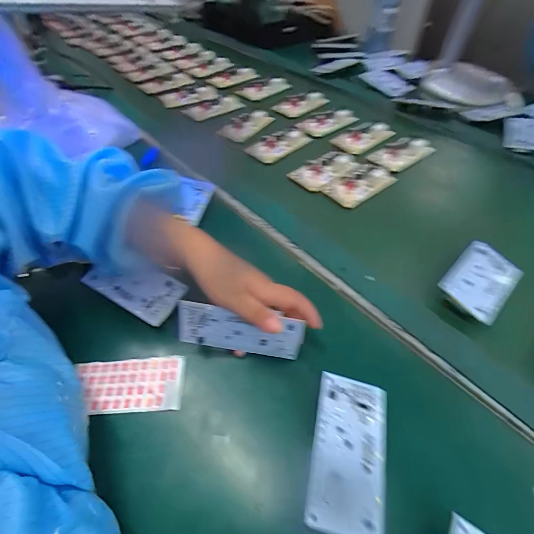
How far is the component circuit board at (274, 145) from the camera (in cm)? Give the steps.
Edge pixels: (253, 158), (301, 130)
Real span: about 10.0 cm
Apparent span = sqrt((301 - 253)^2 + (158 - 130)^2) = 56 px
Focal length: about 320 px
Depth = focal length * real span / apparent span = 320 * 10.0 / 56 = 57.1 cm
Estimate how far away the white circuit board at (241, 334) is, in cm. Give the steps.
Edge pixels: (178, 321), (303, 340)
Real span: about 12.3 cm
Apparent span = sqrt((303 - 178)^2 + (340 - 321)^2) = 126 px
Depth = focal length * real span / apparent span = 320 * 12.3 / 126 = 31.2 cm
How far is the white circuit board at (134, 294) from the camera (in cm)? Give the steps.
Edge pixels: (92, 268), (169, 316)
Real span: about 10.4 cm
Apparent span = sqrt((169 - 92)^2 + (316 - 268)^2) = 91 px
Depth = focal length * real span / apparent span = 320 * 10.4 / 91 = 36.6 cm
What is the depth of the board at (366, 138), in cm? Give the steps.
Edge pixels: (340, 149), (387, 124)
Real span: about 10.2 cm
Apparent span = sqrt((387 - 340)^2 + (149 - 124)^2) = 53 px
Depth = focal length * real span / apparent span = 320 * 10.2 / 53 = 61.6 cm
